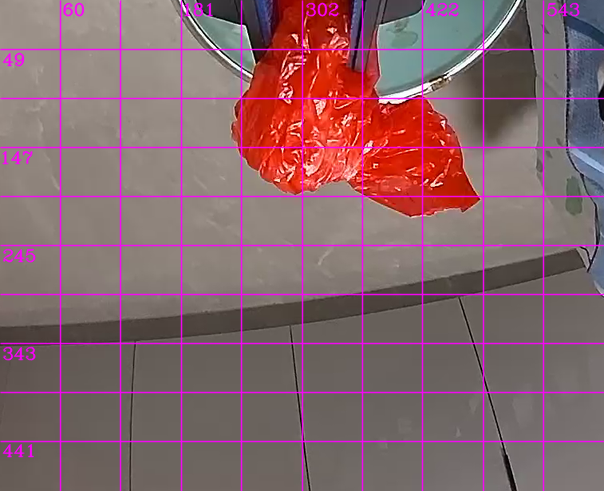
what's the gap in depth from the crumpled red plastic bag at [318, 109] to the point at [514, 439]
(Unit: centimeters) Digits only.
85.0
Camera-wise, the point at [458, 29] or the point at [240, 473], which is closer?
point at [458, 29]
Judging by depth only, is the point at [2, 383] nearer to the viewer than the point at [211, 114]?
no
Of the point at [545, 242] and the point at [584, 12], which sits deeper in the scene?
point at [545, 242]
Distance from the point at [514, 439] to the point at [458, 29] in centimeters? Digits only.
95.6
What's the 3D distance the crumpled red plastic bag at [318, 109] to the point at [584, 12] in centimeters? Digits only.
22.0
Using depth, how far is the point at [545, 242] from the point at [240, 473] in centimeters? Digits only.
94.5
